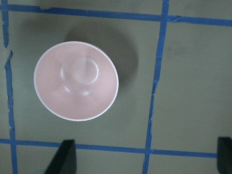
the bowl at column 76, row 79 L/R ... left
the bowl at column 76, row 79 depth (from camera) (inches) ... 15
